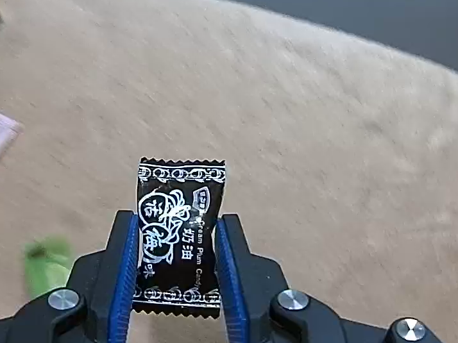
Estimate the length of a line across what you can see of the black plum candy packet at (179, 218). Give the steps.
Actual size ~ 4.9 cm
Opposite edges: (176, 315), (182, 160)
Apparent size = sqrt((182 - 176)**2 + (315 - 160)**2) = 155 px
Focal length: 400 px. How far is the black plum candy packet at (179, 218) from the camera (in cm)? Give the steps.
Distance from the camera = focal length * actual size / apparent size = 400 * 4.9 / 155 = 12.6 cm
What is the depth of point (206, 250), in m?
0.114
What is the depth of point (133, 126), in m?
0.216
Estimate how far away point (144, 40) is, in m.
0.254
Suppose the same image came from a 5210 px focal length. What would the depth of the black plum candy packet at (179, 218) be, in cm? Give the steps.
Distance from the camera = focal length * actual size / apparent size = 5210 * 4.9 / 155 = 164.7 cm
